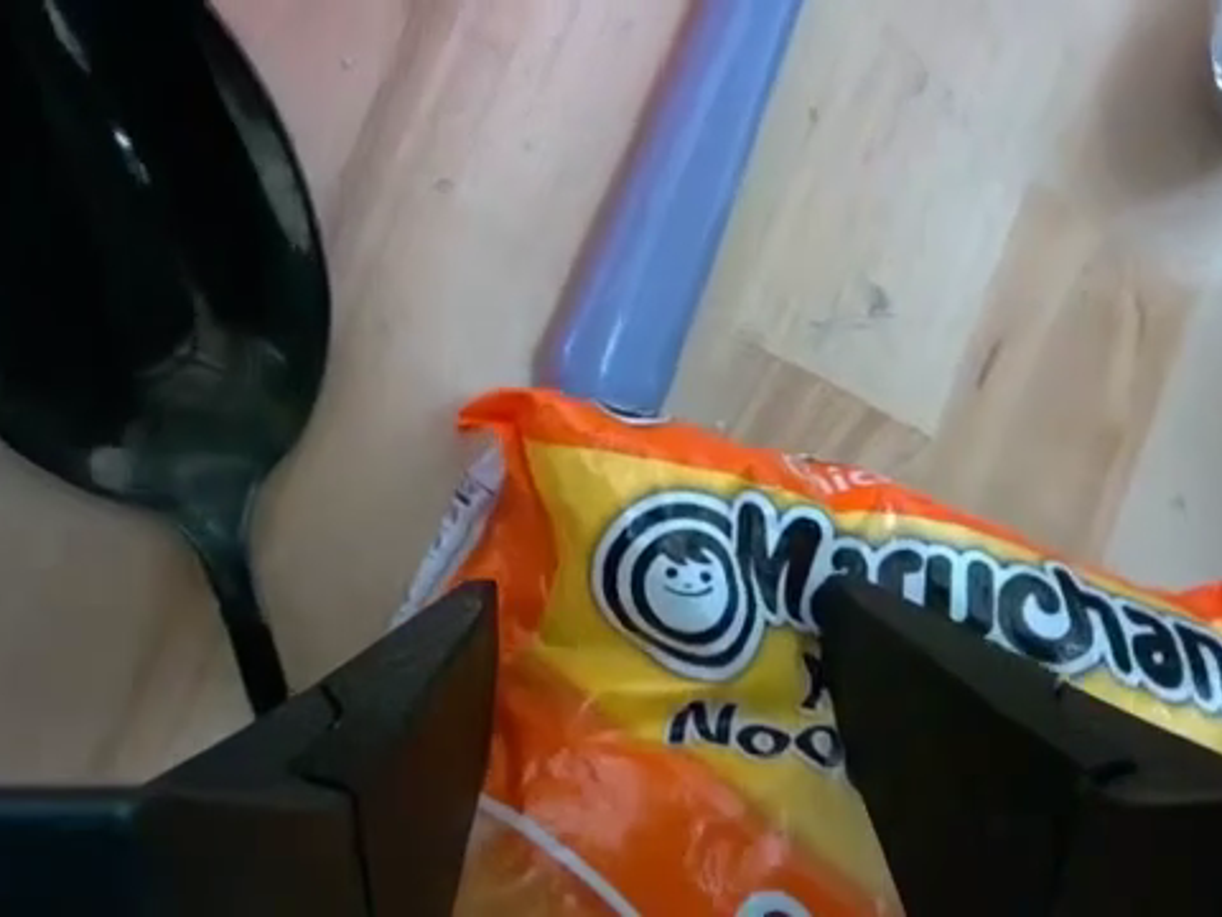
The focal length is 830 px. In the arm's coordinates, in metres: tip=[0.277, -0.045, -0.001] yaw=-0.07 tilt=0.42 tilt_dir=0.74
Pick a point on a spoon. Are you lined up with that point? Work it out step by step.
Spoon: at (75, 177)
Where the gripper would land: (663, 609)
Gap right in the image ~ -0.070 m
Gap up in the image ~ 0.052 m
Image right, in the arm's axes = (cos(yaw), sin(yaw)) = (cos(-0.07), sin(-0.07)) = (0.998, -0.070)
Image up, in the arm's axes = (-sin(yaw), cos(yaw)) = (0.070, 0.998)
Move = gap right * image right + gap up * image up = -0.070 * (0.998, -0.070) + 0.052 * (0.070, 0.998) = (-0.066, 0.057) m
Target = tip + move = (0.277, -0.045) + (-0.066, 0.057) = (0.211, 0.012) m
Length of the move = sqrt((-0.066)**2 + 0.057**2) = 0.087 m
Lined up (within 0.02 m)? 0.087 >= 0.02, so no
